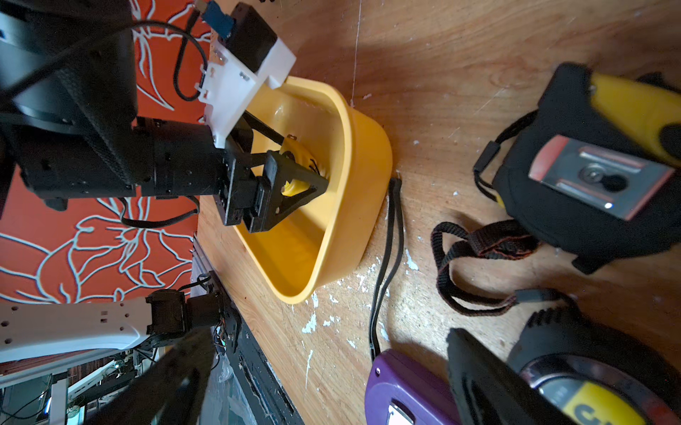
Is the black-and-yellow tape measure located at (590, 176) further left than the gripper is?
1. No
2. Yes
1
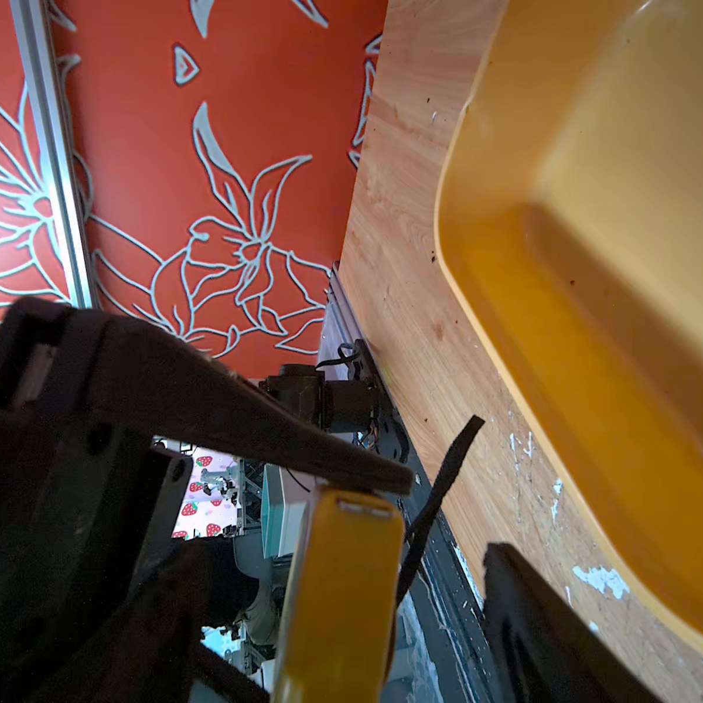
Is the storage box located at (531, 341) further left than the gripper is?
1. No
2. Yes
1
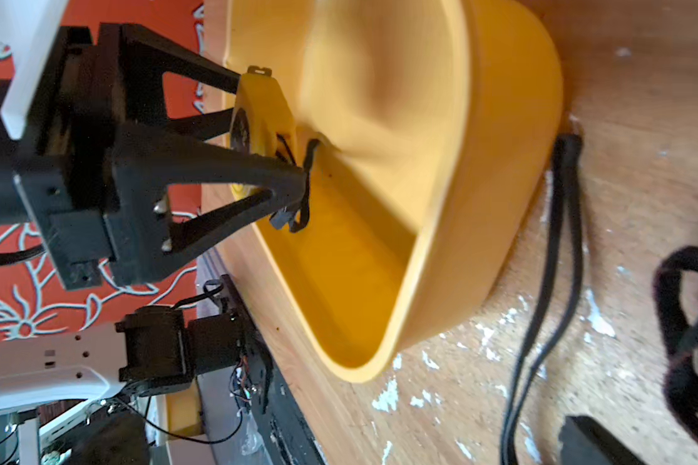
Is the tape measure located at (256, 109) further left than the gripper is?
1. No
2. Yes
2
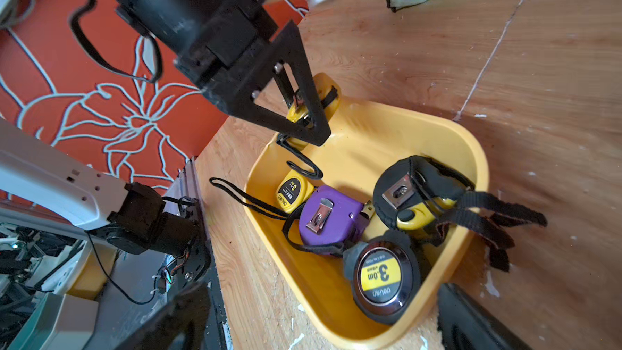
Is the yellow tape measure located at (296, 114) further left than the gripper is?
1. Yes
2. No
1
